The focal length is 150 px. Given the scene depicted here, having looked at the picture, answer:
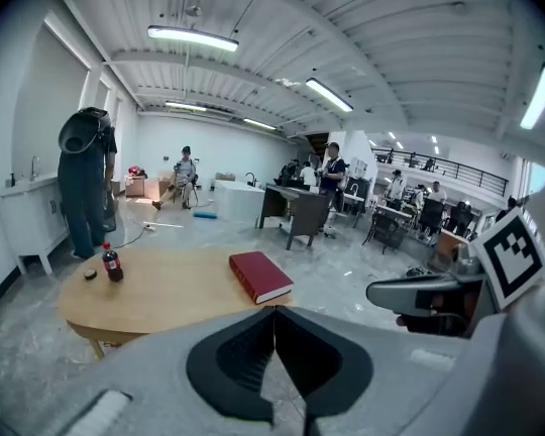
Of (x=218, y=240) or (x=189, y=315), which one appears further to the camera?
(x=218, y=240)

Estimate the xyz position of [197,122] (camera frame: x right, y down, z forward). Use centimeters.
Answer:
(-261.4, -337.6, 464.8)

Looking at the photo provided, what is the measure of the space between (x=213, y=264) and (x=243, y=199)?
6.716 ft

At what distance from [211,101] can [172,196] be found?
303.6cm

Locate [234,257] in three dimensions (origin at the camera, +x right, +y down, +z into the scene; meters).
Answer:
(-0.178, 0.185, 0.687)

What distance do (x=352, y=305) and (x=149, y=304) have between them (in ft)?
4.79

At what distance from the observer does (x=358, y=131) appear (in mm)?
4037

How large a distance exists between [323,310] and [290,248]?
1.05 metres

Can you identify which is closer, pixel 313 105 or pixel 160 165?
pixel 313 105

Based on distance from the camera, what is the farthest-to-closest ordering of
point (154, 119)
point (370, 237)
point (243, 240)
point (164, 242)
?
point (154, 119) → point (370, 237) → point (243, 240) → point (164, 242)

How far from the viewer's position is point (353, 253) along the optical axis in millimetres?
2231

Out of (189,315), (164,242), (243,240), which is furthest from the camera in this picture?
(243,240)

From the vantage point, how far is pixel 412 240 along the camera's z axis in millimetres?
2624

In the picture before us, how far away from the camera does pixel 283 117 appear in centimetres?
495.5

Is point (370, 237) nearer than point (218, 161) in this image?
Yes

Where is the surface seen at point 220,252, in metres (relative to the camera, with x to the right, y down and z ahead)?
(-0.283, 0.186, 0.789)

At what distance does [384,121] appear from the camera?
2.97 metres

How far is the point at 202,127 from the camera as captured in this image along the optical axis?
4.78m

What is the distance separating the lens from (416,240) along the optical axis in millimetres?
2571

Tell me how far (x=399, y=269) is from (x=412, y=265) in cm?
60.9

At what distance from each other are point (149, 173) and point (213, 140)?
98.87 inches

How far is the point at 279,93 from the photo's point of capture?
116.98 inches

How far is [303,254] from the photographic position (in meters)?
1.95
